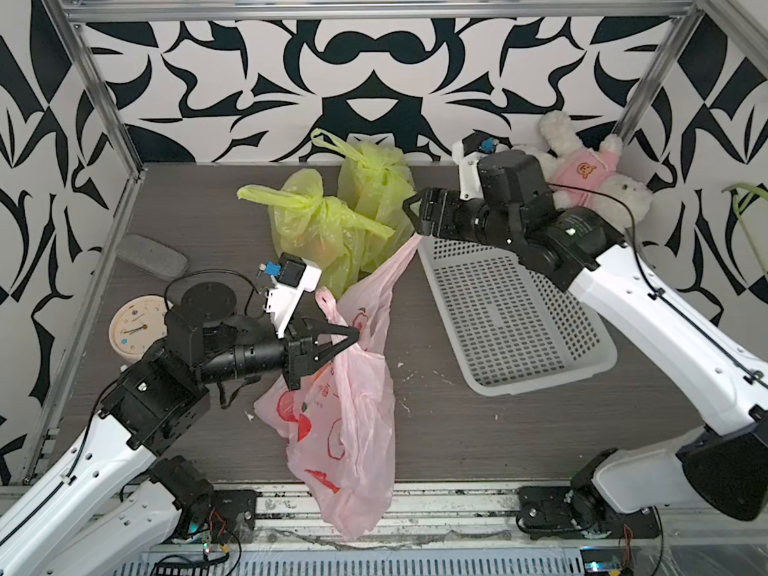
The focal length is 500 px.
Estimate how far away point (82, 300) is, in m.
1.044
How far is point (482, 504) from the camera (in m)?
0.766
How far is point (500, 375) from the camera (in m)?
0.891
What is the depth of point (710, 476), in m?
0.450
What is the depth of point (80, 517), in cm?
45.4
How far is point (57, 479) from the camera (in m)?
0.450
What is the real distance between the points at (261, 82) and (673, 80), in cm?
86.8
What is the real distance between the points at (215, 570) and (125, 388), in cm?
39.3
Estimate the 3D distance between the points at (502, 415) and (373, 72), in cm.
72.2
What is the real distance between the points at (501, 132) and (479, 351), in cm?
55.5
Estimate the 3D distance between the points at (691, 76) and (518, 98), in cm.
32.8
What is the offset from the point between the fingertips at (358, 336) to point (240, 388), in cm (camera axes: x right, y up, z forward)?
-14.5, -6.0, -1.7
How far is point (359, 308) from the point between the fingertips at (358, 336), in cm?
18.4
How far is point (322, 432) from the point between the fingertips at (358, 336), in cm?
18.7
